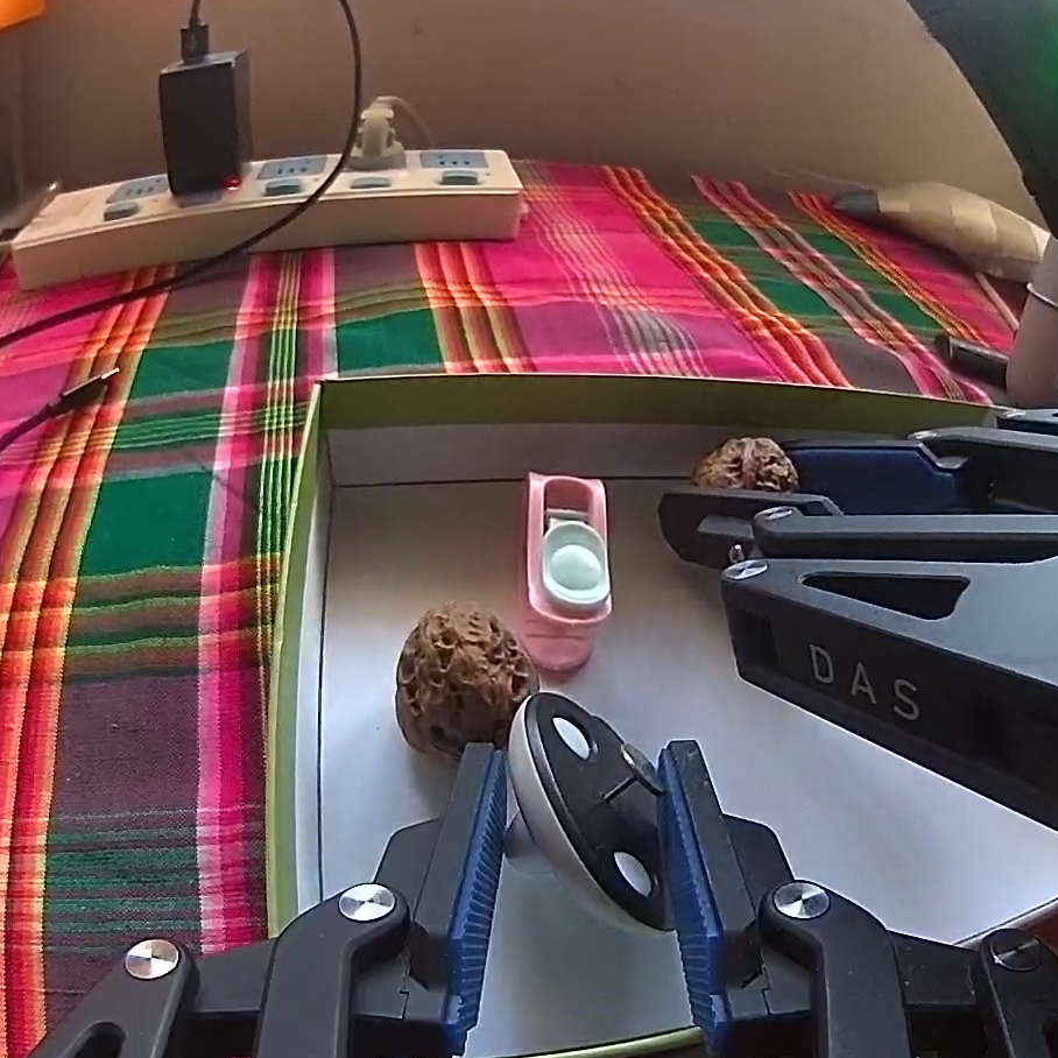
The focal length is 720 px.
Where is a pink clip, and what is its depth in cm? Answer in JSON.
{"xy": [568, 543], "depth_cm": 15.1}
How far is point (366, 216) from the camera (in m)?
0.28
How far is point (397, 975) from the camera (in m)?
0.07
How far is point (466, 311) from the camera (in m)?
0.25
